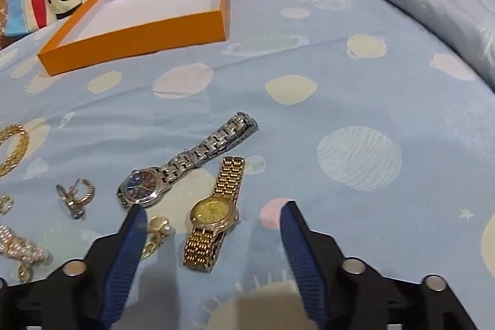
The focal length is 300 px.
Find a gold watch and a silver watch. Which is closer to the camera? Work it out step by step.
Gold watch: pixel (214, 216), depth ≈ 13.7 cm
Silver watch: pixel (145, 186), depth ≈ 16.1 cm
Depths: 13.7 < 16.1
Answer: gold watch
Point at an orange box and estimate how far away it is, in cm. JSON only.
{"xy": [179, 7], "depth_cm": 33.2}
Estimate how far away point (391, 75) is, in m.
0.19
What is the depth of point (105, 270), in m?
0.07
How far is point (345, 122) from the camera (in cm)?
16.7
